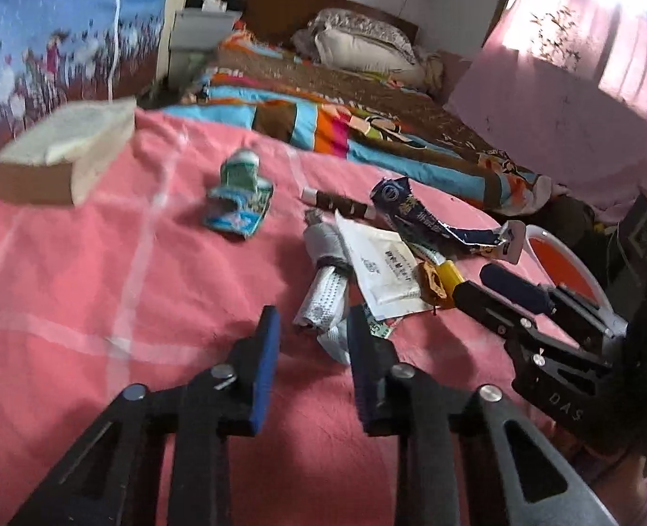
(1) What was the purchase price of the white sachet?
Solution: The photo cannot show that.
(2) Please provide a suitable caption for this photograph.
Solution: A black gripper faces a small pile of wrappers on a pink cloth in a bedroom.
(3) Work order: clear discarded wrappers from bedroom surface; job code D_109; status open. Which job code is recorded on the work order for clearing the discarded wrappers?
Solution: The recorded job code is D_109.
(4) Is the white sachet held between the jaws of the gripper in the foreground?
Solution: No, it is not.
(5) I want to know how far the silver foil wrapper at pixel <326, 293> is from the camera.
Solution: Roughly 13.0 centimeters from the viewpoint.
